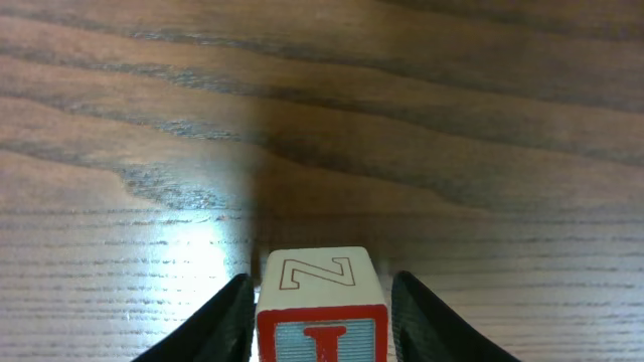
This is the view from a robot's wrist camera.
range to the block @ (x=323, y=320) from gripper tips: 2.3 cm
